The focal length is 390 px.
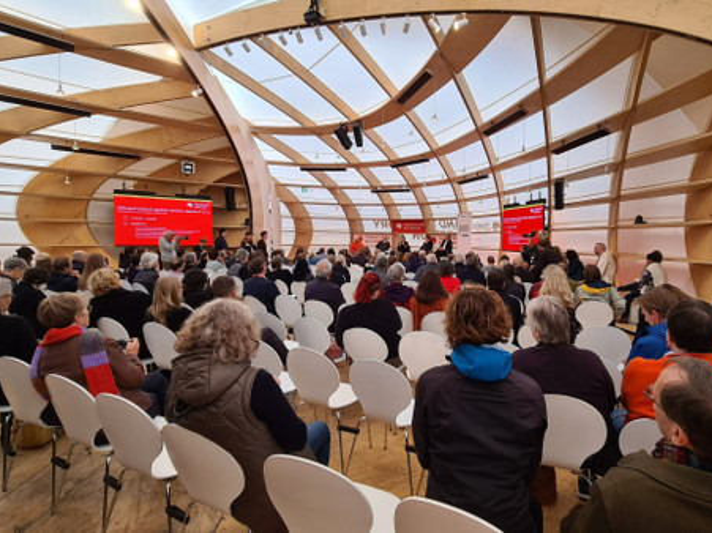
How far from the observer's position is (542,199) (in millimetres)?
10469

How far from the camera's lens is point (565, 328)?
1.98 meters

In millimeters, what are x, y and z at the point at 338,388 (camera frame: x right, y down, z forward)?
(-114, 931, 2964)

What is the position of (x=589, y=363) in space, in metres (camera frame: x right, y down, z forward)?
(1.25, 0.52, 1.93)

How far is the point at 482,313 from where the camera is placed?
1.63 metres

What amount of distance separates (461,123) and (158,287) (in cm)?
1009

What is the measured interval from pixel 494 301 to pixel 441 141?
11.8m

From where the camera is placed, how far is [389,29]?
7.82 meters

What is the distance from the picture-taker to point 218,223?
18.5 meters

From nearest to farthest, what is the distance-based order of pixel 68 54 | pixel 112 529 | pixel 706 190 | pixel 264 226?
pixel 112 529
pixel 706 190
pixel 68 54
pixel 264 226

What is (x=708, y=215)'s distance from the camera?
19.1 feet

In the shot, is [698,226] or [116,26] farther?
[116,26]

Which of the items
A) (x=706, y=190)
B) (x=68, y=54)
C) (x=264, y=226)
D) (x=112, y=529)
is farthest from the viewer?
(x=264, y=226)

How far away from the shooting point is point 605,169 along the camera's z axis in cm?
834

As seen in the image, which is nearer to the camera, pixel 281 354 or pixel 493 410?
pixel 493 410

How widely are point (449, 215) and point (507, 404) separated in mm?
16362

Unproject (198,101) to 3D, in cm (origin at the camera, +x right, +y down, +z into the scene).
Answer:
(-441, -470, 1154)

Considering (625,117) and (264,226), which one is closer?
(625,117)

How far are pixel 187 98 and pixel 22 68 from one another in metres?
3.31

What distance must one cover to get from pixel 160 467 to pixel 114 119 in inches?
521

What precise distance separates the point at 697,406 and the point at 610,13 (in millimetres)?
5623

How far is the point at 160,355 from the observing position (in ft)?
11.7

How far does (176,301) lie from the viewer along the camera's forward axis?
11.8 ft
